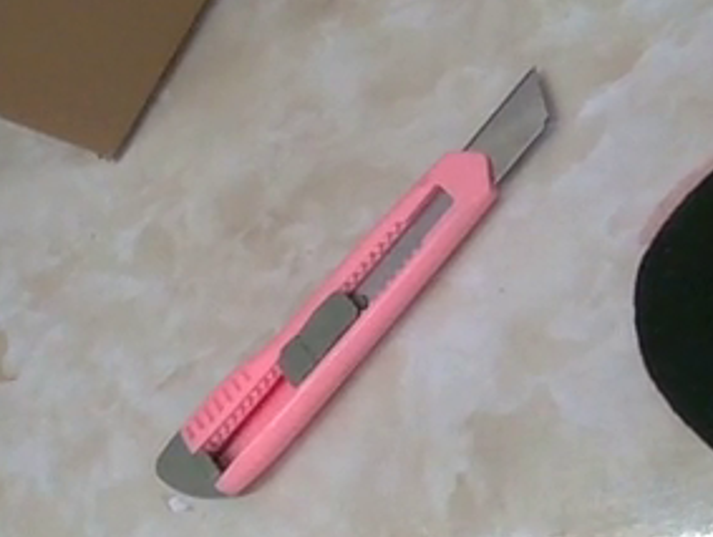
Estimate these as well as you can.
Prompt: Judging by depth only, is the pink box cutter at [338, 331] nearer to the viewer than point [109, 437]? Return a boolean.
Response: True

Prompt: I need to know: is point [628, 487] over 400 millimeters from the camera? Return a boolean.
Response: False

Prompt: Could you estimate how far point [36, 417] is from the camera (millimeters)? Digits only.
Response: 410

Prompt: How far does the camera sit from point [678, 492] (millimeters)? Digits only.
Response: 272

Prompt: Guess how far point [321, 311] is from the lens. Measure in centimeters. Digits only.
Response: 32.9

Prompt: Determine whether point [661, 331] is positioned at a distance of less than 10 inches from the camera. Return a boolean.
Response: True

